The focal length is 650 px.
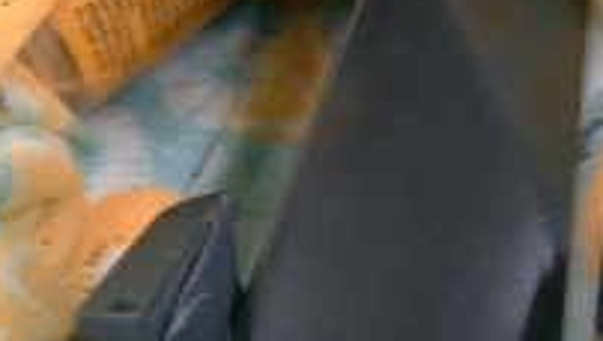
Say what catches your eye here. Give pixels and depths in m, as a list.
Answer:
- orange packet (129, 4): 0.158 m

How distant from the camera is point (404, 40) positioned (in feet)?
0.39

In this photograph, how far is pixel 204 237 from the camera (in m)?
0.09

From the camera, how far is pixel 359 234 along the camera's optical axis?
9.6 centimetres

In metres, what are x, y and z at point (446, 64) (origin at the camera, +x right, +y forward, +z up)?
(0.026, 0.116, 0.019)

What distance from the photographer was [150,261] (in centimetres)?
8.1

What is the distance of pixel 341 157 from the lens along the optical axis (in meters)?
0.10

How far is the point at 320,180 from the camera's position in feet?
0.33

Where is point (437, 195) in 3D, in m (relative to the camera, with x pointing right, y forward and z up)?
(0.021, 0.100, -0.004)

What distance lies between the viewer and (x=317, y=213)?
0.10m

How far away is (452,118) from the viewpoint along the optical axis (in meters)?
0.11
